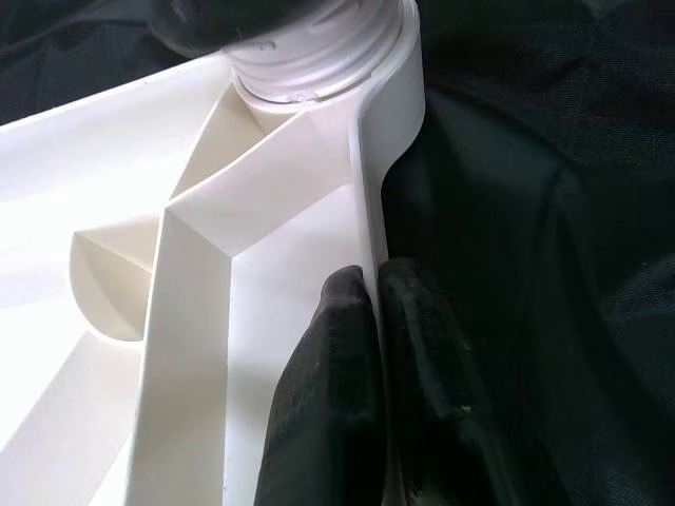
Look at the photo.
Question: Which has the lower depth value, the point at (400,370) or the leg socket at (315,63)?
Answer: Between the point at (400,370) and the leg socket at (315,63), the one closer to the camera is the point at (400,370).

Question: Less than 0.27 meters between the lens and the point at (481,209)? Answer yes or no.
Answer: Yes.

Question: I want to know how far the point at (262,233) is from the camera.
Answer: The point at (262,233) appears at a camera distance of 0.147 meters.

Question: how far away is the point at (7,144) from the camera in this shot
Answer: In this image, the depth of the point at (7,144) is roughly 0.162 meters.

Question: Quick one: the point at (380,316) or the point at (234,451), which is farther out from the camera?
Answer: Ranking the point at (234,451) and the point at (380,316) by depth, the farther comes out as the point at (234,451).

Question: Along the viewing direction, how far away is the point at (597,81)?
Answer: Measured from the camera, the point at (597,81) is 0.119 meters away.

